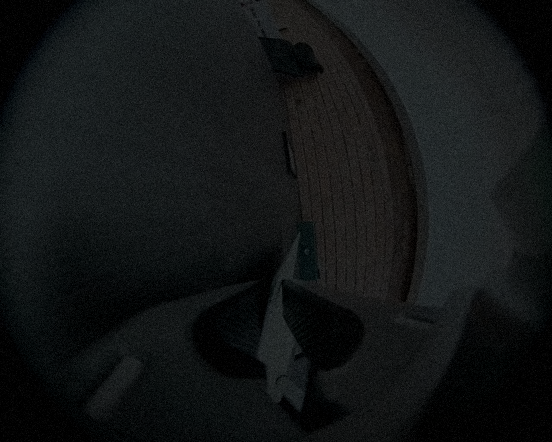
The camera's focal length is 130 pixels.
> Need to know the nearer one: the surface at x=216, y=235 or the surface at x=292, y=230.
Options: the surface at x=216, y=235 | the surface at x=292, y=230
the surface at x=216, y=235
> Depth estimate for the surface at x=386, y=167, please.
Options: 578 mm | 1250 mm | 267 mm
578 mm
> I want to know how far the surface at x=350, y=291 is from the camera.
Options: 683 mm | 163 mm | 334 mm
683 mm
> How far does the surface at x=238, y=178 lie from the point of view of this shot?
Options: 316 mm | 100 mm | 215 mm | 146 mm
146 mm
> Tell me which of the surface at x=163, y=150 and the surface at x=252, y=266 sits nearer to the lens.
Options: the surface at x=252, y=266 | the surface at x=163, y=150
the surface at x=163, y=150
